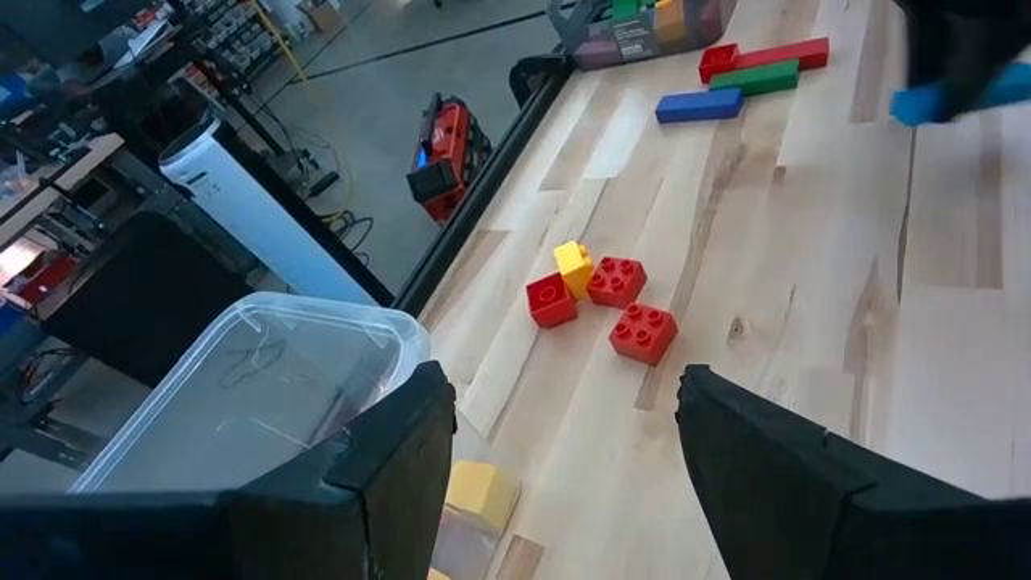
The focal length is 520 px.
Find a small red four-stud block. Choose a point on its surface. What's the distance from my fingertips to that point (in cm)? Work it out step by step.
Where the fingertips would meet: pixel (568, 386), depth ≈ 11.0 cm
Small red four-stud block: pixel (641, 335), depth ≈ 33.8 cm
Ahead = object depth - fingertip depth = 33.8 - 11.0 = 22.8 cm
Right of the fingertips ≈ 6.9 cm
Down from the fingertips ≈ 0.7 cm
Straight-line distance = √(ahead² + right² + down²) = √(22.8² + 6.9² + 0.7²) = 23.8 cm
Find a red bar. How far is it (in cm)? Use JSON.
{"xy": [811, 50], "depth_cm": 45.0}
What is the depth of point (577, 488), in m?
0.313
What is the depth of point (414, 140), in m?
2.836
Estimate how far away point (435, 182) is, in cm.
166.6
